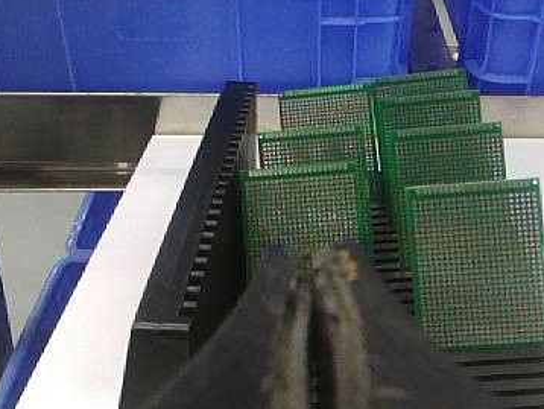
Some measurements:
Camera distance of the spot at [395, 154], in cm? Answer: Looks like 39.5 centimetres.
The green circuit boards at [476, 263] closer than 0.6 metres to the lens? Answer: Yes
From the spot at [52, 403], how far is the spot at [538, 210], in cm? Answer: 24.3 centimetres
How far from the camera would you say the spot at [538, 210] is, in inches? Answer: Somewhere near 13.0 inches.
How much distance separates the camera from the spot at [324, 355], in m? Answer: It's 0.105 metres away.
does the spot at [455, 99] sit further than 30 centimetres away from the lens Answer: Yes
